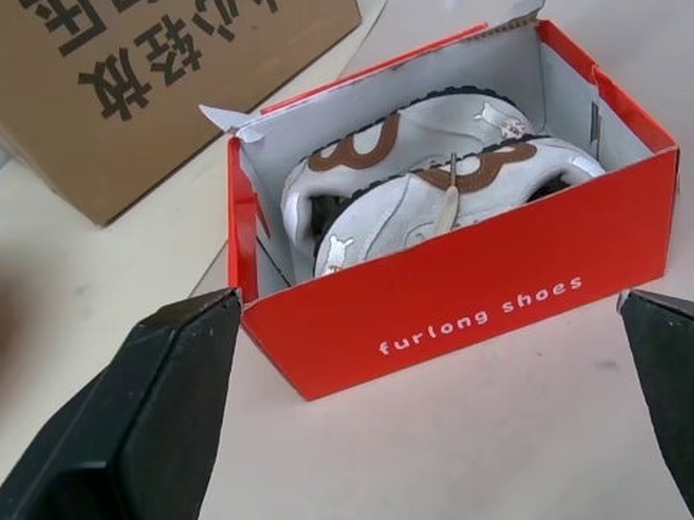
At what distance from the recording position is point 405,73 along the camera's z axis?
32.0cm

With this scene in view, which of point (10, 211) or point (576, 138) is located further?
point (10, 211)

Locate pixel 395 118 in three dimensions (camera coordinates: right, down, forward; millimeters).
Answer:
(27, -78, 314)

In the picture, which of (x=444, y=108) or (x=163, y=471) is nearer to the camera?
(x=163, y=471)

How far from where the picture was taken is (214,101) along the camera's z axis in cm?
50.5

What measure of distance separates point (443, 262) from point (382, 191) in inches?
2.44

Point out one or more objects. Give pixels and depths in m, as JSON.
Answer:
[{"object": "shoes", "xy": [415, 180], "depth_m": 0.271}]

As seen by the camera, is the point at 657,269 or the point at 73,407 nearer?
the point at 73,407

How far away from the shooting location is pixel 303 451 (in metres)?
0.268

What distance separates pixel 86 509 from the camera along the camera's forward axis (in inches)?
2.41

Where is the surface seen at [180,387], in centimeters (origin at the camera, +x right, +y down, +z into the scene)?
(-2.1, 1.7, 7.4)

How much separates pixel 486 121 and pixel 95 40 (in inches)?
12.16

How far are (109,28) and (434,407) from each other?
373 mm

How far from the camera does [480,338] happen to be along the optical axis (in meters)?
0.269

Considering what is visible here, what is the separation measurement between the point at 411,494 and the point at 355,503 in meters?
0.025

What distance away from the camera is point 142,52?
1.507 ft

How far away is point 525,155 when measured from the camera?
0.848ft

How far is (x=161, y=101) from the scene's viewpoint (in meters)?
0.477
